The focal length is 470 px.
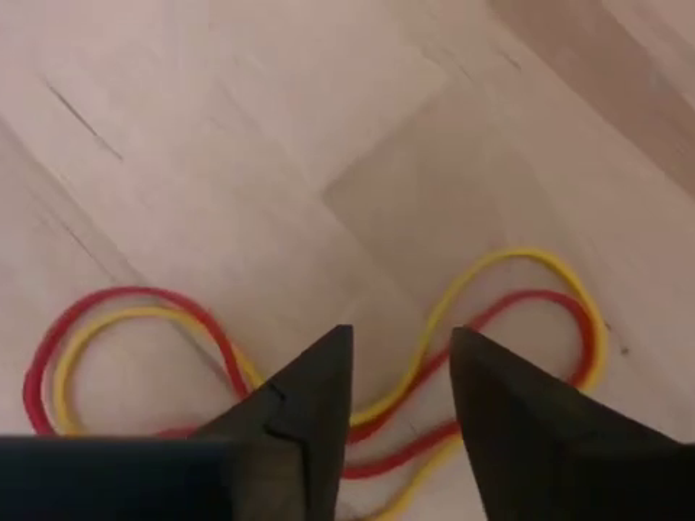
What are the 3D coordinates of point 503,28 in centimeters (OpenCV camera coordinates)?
(4.0, -6.0, 12.0)

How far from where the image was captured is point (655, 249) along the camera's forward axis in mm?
118

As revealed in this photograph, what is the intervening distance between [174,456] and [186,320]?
0.084 metres

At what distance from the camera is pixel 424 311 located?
4.58 inches

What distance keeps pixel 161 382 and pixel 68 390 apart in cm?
2.2

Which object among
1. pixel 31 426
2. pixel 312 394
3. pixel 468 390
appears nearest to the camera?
pixel 312 394

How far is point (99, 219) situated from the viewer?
116 millimetres

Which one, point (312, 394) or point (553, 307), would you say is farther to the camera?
point (553, 307)

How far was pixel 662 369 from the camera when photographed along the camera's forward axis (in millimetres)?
117

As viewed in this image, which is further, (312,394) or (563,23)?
(563,23)

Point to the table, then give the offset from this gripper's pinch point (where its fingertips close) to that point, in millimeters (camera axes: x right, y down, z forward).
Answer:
(199, 116), offset (-51, -55, 9)

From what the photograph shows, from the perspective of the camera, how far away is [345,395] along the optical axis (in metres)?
0.088

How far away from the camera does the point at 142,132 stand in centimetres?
11.7

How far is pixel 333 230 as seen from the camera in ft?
0.383

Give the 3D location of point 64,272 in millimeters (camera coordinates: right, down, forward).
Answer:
(-68, 3, 115)

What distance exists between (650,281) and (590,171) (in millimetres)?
33

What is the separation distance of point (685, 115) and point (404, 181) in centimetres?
7.7

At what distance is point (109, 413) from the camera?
0.374 feet
